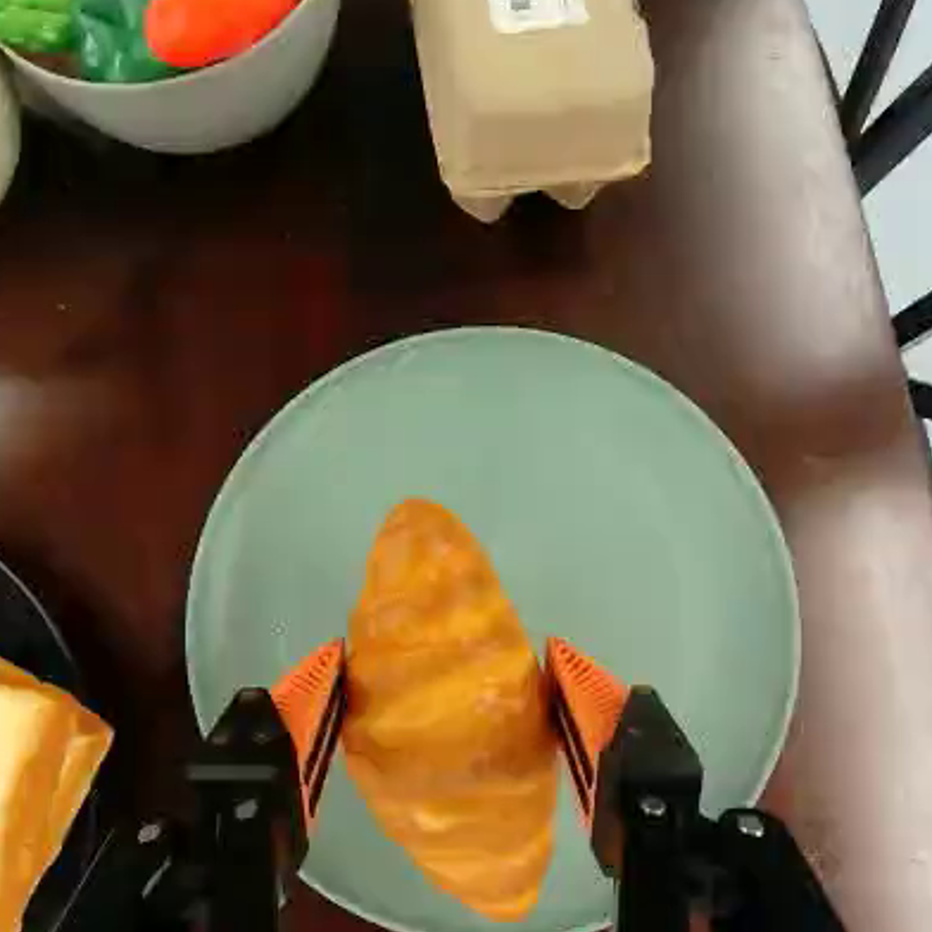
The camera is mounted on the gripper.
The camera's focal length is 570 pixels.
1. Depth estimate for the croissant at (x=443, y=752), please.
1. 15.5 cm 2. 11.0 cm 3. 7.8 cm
1
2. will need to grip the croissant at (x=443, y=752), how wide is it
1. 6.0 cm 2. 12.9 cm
1
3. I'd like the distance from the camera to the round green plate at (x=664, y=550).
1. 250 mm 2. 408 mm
1
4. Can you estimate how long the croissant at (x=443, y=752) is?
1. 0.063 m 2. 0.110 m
2
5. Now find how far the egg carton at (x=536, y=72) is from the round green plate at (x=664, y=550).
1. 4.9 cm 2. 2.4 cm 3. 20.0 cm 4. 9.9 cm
3
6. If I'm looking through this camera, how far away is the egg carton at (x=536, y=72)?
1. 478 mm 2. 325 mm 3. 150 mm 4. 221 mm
4
